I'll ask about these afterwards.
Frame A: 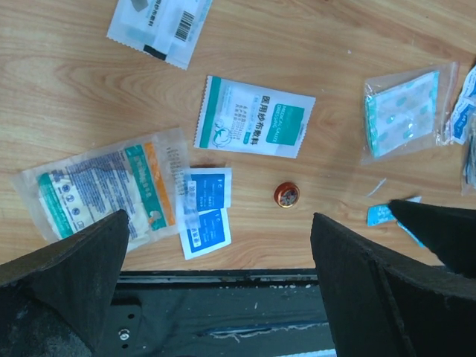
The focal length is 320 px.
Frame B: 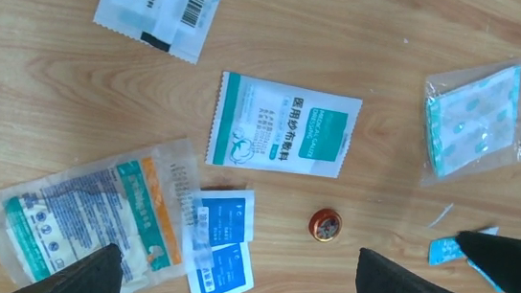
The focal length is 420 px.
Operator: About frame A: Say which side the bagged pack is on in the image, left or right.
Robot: left
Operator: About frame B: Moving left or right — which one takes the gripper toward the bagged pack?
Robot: left
